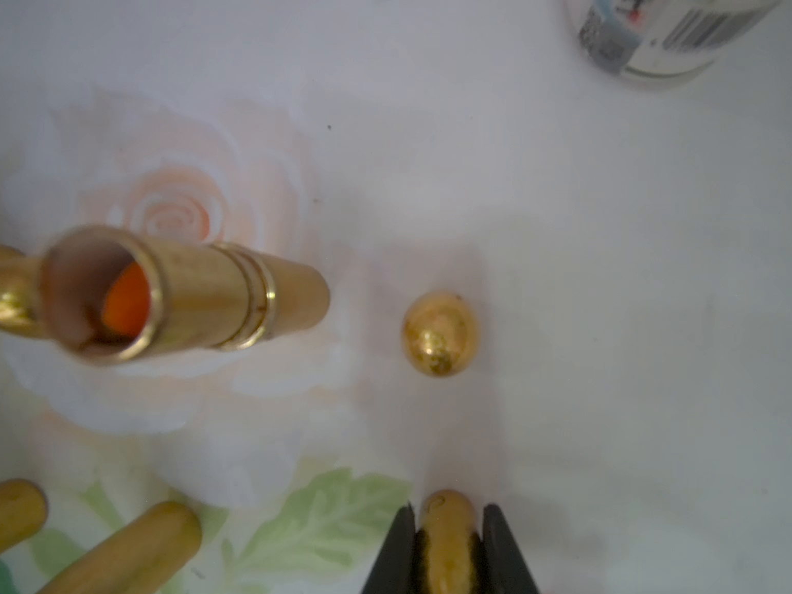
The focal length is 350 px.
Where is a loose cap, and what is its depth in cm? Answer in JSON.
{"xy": [440, 333], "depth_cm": 6.5}
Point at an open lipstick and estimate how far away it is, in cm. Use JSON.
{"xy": [187, 294], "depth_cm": 4.8}
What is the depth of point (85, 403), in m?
0.11
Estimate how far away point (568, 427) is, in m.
0.10
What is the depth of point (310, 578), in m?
0.11
